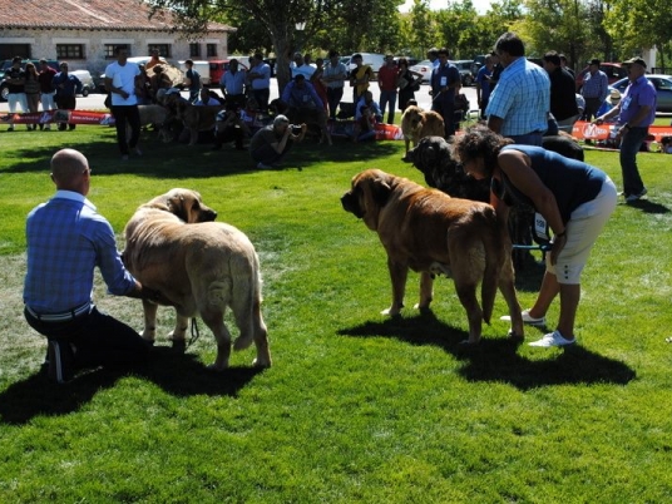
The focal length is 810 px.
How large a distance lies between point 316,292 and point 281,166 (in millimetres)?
8816

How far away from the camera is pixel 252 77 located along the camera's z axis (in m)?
23.4

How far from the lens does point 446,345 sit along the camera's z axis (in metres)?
6.66

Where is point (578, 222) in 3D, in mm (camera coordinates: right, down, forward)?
(1834, -223, 6104)

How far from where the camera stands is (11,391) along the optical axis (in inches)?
229

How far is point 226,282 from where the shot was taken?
559 centimetres

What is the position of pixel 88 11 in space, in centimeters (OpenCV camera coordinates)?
(-1731, -1678, 5655)

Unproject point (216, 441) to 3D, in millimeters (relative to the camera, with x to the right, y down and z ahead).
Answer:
(-735, 1167, 4967)

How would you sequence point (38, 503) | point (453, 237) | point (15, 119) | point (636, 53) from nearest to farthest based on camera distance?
point (38, 503)
point (453, 237)
point (15, 119)
point (636, 53)

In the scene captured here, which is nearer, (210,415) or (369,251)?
(210,415)

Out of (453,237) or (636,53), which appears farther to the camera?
(636,53)

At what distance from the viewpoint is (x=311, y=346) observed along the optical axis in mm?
6692

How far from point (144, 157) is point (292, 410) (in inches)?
549

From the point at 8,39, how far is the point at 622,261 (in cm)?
5022

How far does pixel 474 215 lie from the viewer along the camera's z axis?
20.5 feet

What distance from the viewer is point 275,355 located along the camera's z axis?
645 centimetres

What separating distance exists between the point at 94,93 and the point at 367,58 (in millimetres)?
22228

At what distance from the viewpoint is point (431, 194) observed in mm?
6779

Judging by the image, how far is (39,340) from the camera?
22.7 ft

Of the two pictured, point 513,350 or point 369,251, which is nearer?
point 513,350

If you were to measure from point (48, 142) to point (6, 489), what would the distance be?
18.5m

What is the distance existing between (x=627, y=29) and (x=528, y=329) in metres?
49.4

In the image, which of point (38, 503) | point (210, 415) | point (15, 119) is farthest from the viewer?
point (15, 119)
